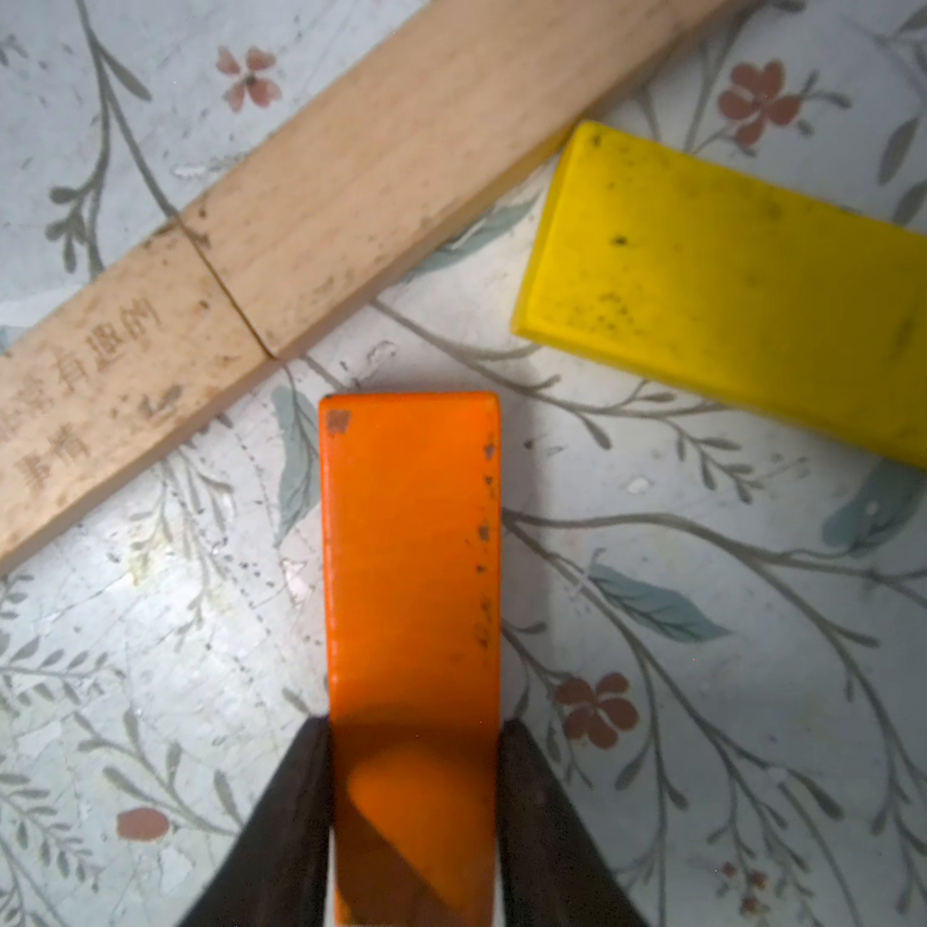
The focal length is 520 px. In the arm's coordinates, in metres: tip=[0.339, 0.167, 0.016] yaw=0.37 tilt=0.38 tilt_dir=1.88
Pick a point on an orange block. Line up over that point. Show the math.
Orange block: at (414, 561)
Spot straight below the gripper: (423, 751)
Gap right in the picture: about -0.002 m
Gap up in the picture: about 0.035 m
Picture right, in the arm's axes = (cos(yaw), sin(yaw)) = (cos(0.37), sin(0.37)) = (0.932, 0.362)
Picture up, in the arm's axes = (-sin(yaw), cos(yaw)) = (-0.362, 0.932)
Move = gap right * picture right + gap up * picture up = -0.002 * (0.932, 0.362) + 0.035 * (-0.362, 0.932) = (-0.015, 0.032) m
New position = tip + move = (0.339, 0.167) + (-0.015, 0.032) = (0.324, 0.199) m
Length of the move = sqrt((-0.015)^2 + 0.032^2) = 0.035 m
Lined up before the move (within 0.02 m)? 0.035 >= 0.02, so no
